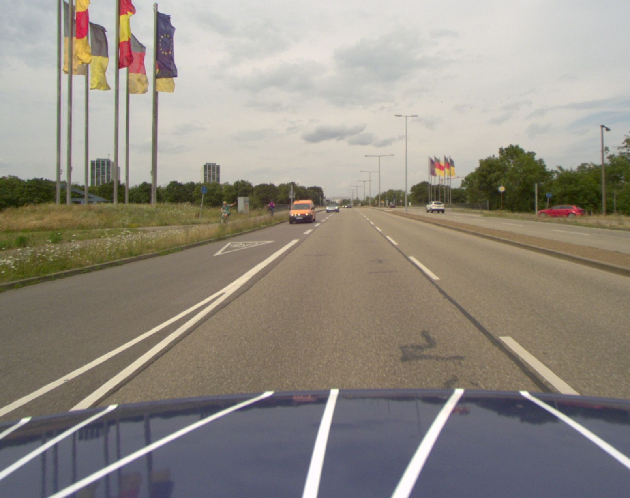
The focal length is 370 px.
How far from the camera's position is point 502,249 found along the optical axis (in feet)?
38.9

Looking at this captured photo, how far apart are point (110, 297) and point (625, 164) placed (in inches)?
2338

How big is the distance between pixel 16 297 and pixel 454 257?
414 inches

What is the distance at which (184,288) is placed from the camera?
26.5 feet

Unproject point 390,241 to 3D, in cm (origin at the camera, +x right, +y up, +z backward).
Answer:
(320, 35, -1537)

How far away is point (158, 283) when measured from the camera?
8.73 metres

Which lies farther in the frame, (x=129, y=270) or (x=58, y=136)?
(x=58, y=136)

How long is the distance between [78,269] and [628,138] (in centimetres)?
6784

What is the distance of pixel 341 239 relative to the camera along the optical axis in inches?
663

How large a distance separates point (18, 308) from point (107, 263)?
410 centimetres

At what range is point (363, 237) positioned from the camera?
1787 centimetres

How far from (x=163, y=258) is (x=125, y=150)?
24161 millimetres

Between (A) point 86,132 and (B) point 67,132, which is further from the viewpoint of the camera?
(A) point 86,132

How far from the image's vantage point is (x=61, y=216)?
85.7 ft

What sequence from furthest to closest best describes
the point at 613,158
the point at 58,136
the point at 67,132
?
the point at 613,158
the point at 58,136
the point at 67,132

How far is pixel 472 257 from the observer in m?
10.6

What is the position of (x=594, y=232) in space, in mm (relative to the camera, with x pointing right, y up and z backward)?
(14555, 843, -18384)

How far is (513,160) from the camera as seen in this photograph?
51376 millimetres

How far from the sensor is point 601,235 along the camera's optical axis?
16.8 m

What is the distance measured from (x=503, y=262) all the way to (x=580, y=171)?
5381 centimetres

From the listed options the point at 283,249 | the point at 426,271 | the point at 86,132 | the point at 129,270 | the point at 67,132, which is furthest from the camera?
the point at 86,132

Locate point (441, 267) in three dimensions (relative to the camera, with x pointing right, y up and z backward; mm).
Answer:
(3191, -438, -9178)

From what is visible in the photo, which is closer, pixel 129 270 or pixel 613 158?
pixel 129 270
